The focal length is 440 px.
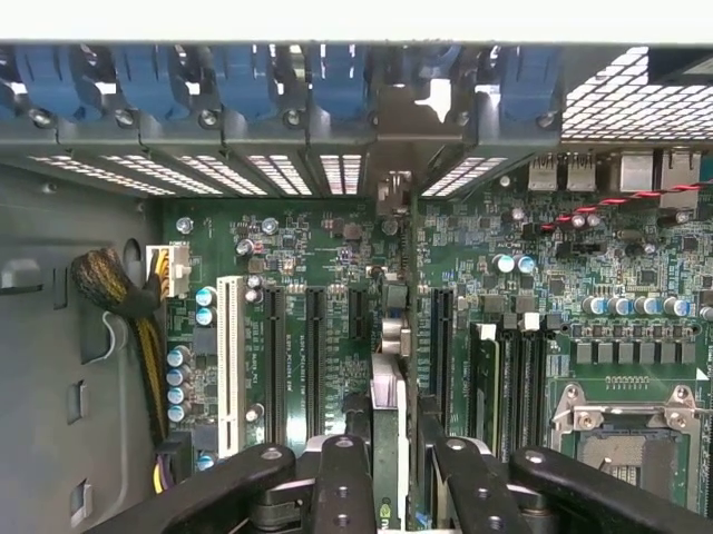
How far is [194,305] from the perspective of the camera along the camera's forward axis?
0.707 ft

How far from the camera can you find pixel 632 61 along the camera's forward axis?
4.01 inches

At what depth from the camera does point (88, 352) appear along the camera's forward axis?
0.546 ft

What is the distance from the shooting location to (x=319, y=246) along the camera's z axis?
21.5cm

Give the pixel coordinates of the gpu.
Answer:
[384,418]

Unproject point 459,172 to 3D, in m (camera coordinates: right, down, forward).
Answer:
(0.034, -0.032, 0.143)

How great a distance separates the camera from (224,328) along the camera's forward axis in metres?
0.20

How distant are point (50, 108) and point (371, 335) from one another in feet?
0.52

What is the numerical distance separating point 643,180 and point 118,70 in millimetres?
199

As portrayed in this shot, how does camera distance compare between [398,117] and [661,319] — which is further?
[661,319]

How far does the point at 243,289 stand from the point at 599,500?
0.548 feet

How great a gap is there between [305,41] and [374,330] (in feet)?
0.54

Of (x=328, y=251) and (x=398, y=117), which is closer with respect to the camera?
(x=398, y=117)

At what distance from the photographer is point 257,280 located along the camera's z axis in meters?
0.21

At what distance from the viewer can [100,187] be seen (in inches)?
6.59

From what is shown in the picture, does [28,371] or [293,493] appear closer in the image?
[293,493]

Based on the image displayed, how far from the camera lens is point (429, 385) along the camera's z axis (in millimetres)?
217

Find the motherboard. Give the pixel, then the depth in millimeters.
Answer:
(334, 250), 216 millimeters

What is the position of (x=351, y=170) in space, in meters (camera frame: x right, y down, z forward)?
(-0.001, -0.033, 0.144)
